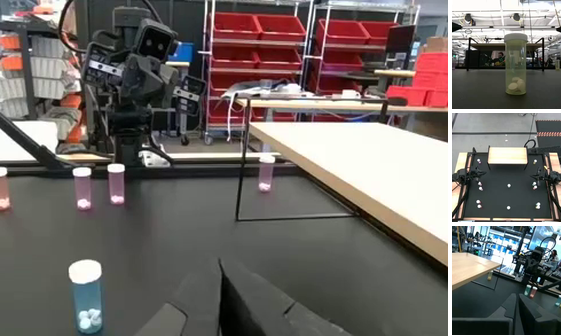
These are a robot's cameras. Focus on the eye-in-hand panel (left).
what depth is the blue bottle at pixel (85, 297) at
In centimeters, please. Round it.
31
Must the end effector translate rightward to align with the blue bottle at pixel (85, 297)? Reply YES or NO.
NO
